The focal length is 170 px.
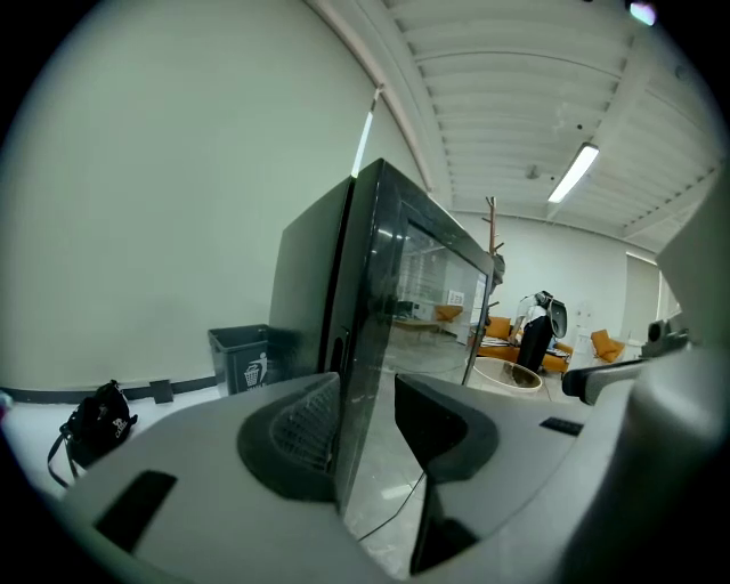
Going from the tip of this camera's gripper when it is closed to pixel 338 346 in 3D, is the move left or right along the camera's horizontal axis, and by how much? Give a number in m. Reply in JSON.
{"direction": "left", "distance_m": 0.031}

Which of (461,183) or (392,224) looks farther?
(461,183)

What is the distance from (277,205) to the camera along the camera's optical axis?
649 millimetres

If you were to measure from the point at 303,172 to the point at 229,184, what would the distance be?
0.36 meters

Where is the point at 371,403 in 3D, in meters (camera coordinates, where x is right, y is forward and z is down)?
(0.003, 0.136, 0.101)

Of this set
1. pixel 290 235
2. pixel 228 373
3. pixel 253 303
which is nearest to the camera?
pixel 290 235

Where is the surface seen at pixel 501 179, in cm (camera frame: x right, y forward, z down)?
(211.9, 204.6, -173.9)

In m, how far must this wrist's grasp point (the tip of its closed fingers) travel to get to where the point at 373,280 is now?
0.06

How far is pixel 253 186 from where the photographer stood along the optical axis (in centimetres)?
53.7

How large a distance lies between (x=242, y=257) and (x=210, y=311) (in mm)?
239

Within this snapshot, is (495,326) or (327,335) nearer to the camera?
(327,335)

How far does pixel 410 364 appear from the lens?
0.518 feet

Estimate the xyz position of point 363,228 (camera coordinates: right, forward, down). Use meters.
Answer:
(-0.003, 0.123, -0.045)

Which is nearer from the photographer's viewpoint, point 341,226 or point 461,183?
point 341,226

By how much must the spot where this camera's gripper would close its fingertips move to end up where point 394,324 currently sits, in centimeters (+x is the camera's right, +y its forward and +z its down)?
(1.4, 2.9, -2.4)

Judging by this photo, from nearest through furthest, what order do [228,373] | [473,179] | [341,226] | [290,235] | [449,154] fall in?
[341,226] → [290,235] → [228,373] → [449,154] → [473,179]

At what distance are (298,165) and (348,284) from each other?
2.772 ft

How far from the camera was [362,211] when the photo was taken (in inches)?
4.96

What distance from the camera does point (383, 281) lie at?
12.9cm

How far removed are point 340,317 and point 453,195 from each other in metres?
3.81

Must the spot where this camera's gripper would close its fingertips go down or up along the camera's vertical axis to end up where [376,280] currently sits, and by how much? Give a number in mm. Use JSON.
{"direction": "up", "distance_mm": 60}

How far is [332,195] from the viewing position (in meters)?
0.18

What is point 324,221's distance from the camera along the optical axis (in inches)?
7.28

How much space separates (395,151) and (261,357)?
188.3 cm

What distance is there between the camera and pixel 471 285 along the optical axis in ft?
0.90

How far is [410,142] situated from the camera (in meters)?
1.52

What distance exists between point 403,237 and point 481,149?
2.76 m
